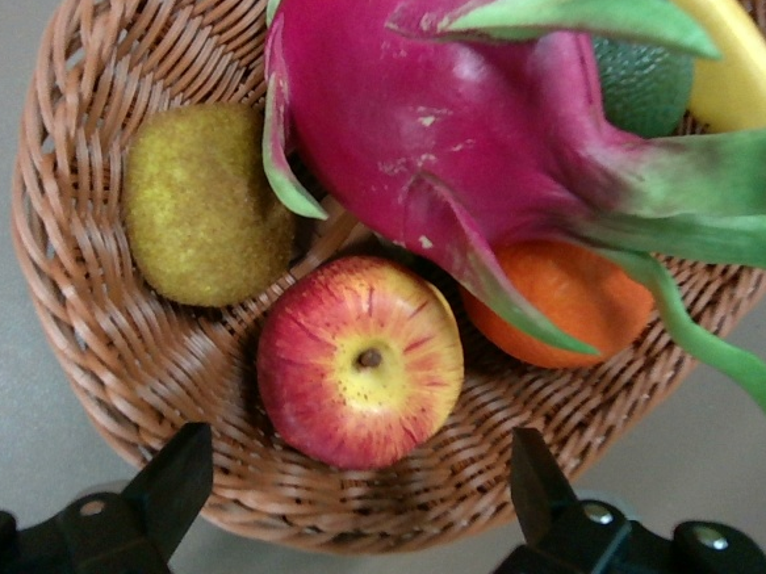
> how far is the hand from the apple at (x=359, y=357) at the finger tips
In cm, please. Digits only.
3.3
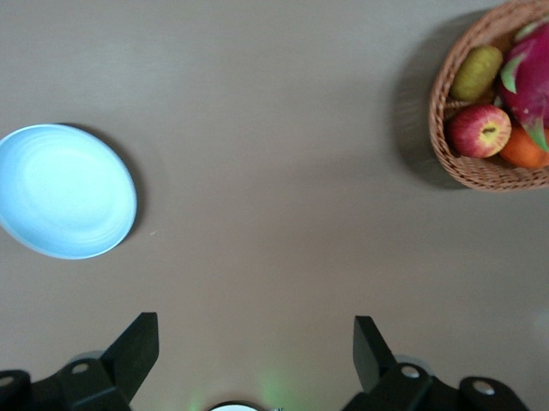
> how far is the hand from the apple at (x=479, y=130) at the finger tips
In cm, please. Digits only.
40.6
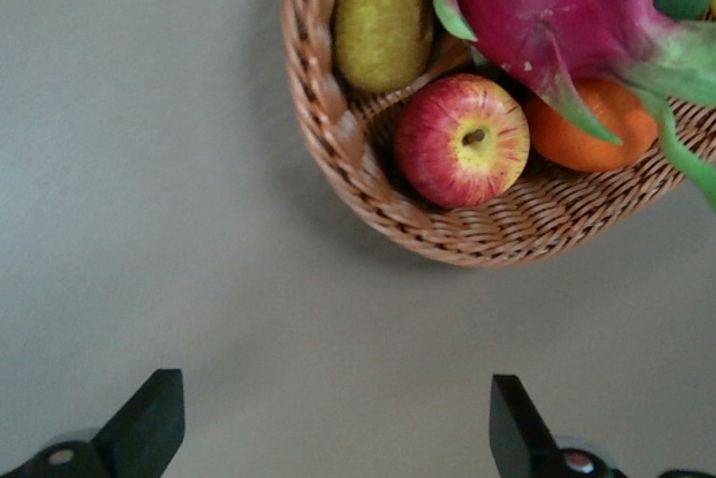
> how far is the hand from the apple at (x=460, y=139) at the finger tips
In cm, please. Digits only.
15.4
